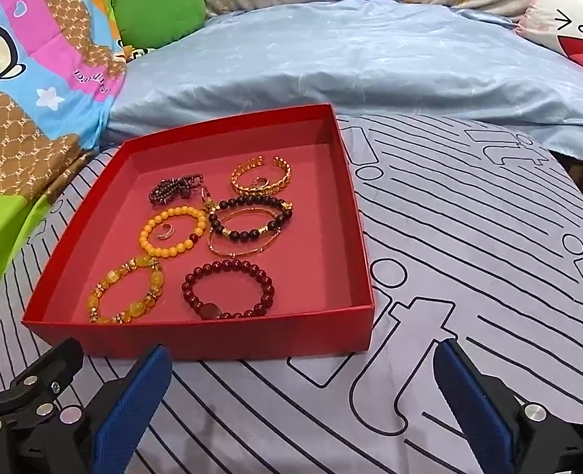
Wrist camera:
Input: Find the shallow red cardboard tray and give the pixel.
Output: column 249, row 327
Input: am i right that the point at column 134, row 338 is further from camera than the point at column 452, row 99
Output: no
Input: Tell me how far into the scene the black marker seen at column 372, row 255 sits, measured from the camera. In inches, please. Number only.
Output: no black marker visible
